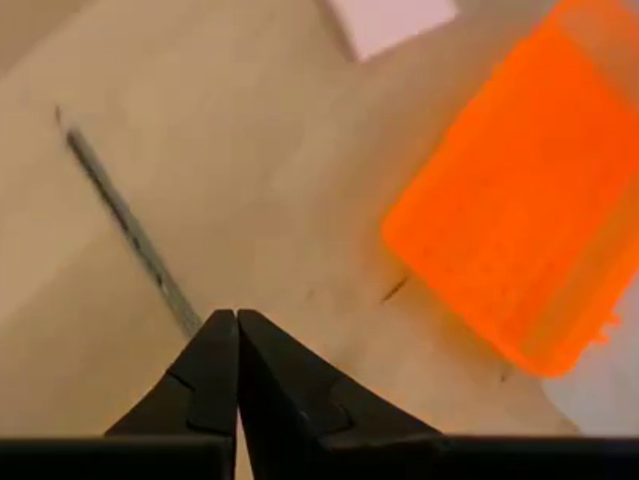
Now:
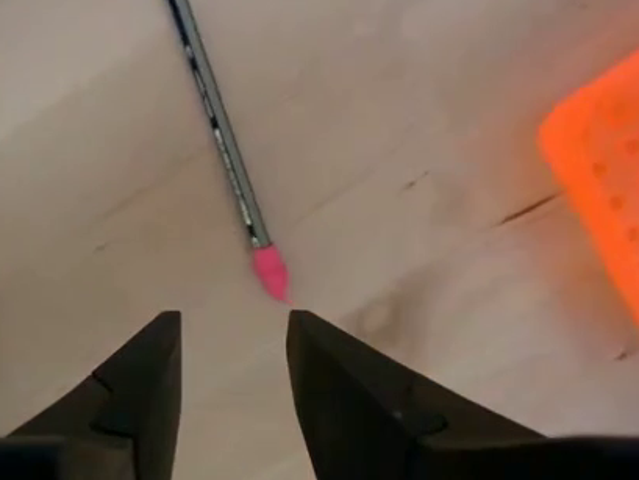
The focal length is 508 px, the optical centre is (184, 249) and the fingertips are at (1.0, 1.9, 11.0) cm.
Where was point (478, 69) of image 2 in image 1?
[329, 204]
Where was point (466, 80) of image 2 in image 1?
[323, 212]
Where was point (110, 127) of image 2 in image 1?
[81, 303]
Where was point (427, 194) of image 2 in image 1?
[326, 298]
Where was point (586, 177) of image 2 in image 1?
[421, 258]
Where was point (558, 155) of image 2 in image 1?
[398, 247]
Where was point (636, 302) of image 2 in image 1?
[488, 337]
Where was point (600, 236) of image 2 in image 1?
[447, 295]
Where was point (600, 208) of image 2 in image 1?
[439, 277]
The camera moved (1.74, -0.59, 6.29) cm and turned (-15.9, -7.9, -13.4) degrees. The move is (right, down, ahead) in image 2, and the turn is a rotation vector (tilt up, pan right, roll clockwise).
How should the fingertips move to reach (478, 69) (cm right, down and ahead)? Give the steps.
Match in image 1: (329, 204)
Lens distortion: small, but the shift is too small to rely on once the turn is undone
Depth: about 20.4 cm
Right of the camera: about 12.0 cm
Down from the camera: about -7.3 cm
Offset = (right, down, depth) - fingertips = (12.0, -7.3, 20.4) - (1.0, 1.9, 11.0) = (11.0, -9.2, 9.4) cm
Is that point where the fingertips would close? no
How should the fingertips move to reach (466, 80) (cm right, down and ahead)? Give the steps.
Match in image 1: (323, 212)
Lens distortion: small
Without the rotation = (323, 212) rotated by (15.9, 7.9, 13.4) degrees = (434, 106)
Parallax in x = 434 - 466 = -32 px
Pixels from centre = 434 - 184 = 250 px
Depth = (focal length * move right - pixels from centre * move ahead) / parallax = (508 * 1.74 - 250 * 6.29) / (-32) = (883.92 - 1572.5) / (-32) = -688.58 / (-32) = 21.5 cm
Right of the camera = (x - centre x) * depth / focal length = (466 - 184) * 21.5 / 508 = 11.9 cm
Down from the camera = (y - centre y) * depth / focal length = (80 - 249) * 21.5 / 508 = -7.2 cm
Offset = (right, down, depth) - fingertips = (11.9, -7.2, 21.5) - (1.0, 1.9, 11.0) = (10.9, -9.1, 10.5) cm
Is that point where the fingertips would close? no
